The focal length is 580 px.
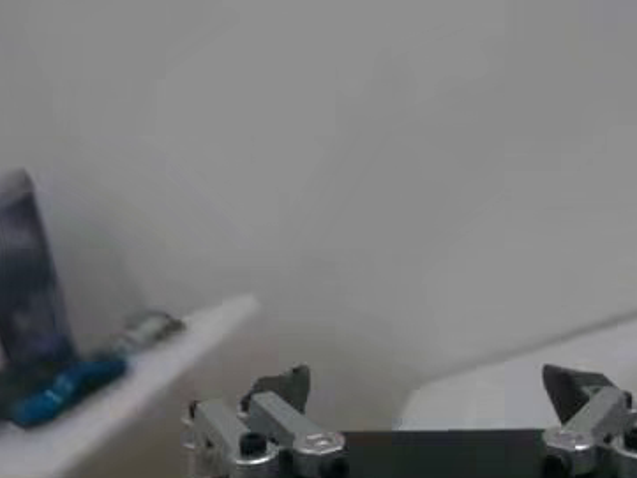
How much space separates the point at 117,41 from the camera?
77.7 centimetres

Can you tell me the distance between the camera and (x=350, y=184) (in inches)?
28.41

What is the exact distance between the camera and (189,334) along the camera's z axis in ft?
2.074

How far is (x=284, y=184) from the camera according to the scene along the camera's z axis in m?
0.751

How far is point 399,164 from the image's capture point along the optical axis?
0.695 meters

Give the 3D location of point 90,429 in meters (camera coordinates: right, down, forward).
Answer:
(-0.167, 0.142, 0.455)

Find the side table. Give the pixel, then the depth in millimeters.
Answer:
(57, 459), 426 millimeters

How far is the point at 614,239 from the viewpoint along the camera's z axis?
63.1cm

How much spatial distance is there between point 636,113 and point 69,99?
2.345 feet

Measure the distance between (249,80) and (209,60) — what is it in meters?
0.058

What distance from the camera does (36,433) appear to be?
0.501 metres

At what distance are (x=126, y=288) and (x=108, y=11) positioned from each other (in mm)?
372

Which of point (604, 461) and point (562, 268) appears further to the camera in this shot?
point (562, 268)

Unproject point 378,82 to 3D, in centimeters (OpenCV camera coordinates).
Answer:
(7.2, -18.5, 68.0)

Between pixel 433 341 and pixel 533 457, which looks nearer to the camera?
pixel 533 457

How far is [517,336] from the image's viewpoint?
2.287 feet

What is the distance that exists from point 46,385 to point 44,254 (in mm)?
341

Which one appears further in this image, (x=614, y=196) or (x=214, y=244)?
(x=214, y=244)
